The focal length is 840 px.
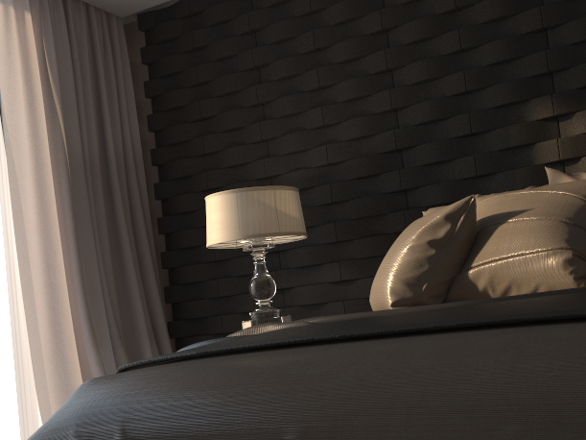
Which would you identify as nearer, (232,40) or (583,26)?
(583,26)

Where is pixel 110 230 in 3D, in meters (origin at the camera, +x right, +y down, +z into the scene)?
(-0.99, 0.06, 4.80)

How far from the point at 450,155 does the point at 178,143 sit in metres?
1.72

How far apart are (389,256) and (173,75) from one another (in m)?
2.50

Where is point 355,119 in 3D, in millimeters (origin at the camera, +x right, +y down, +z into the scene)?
(313, -499, 4213)

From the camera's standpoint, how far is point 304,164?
4431 mm

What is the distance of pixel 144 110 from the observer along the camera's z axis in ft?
17.0

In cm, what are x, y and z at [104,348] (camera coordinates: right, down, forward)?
(-96, 66, 446)

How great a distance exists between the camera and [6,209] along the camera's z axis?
4201 mm

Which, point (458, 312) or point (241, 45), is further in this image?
point (241, 45)

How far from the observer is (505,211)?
2780 millimetres

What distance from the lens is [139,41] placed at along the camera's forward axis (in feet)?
17.1

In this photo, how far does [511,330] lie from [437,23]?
2.56 m

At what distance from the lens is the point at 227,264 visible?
4.71 metres

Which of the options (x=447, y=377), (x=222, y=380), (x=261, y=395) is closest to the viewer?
(x=447, y=377)

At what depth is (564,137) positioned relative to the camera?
11.8ft

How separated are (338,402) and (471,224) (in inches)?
48.8

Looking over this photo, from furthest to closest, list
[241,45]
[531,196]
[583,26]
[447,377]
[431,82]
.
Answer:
[241,45] > [431,82] > [583,26] > [531,196] > [447,377]

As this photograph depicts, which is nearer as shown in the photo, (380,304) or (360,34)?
(380,304)

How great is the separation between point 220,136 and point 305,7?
86 centimetres

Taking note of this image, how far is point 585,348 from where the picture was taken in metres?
1.50

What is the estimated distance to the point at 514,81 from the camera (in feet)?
12.2

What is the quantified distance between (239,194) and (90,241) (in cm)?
113
